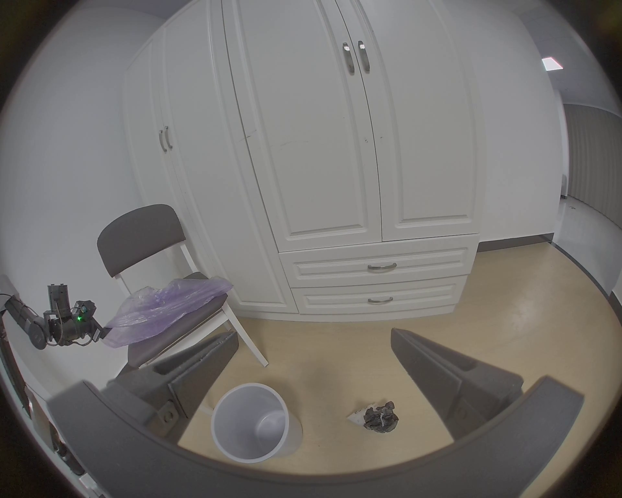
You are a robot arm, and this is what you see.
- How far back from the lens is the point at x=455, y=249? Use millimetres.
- 514 millimetres
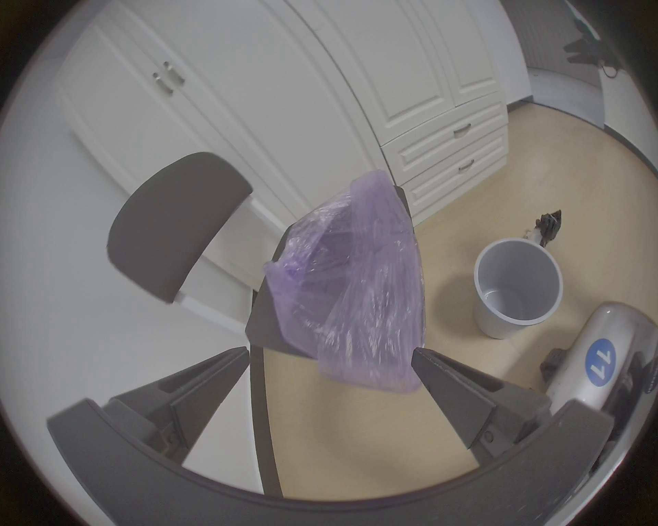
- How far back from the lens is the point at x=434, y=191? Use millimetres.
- 712 millimetres
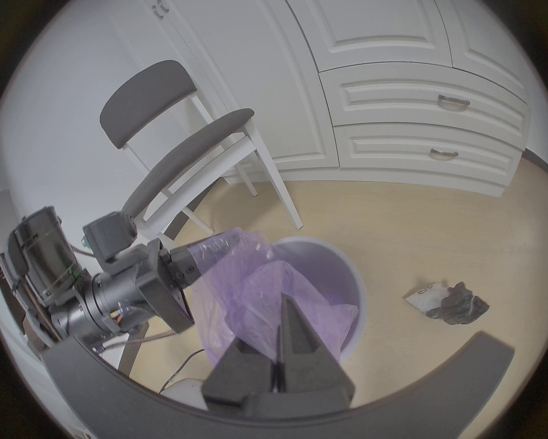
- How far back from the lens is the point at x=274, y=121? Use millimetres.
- 513 millimetres
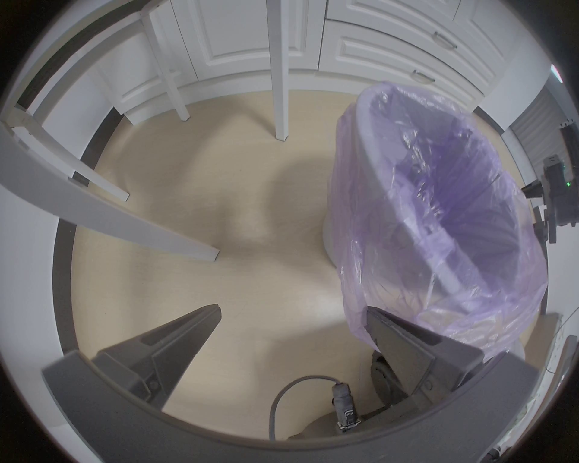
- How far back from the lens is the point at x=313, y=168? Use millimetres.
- 348 millimetres
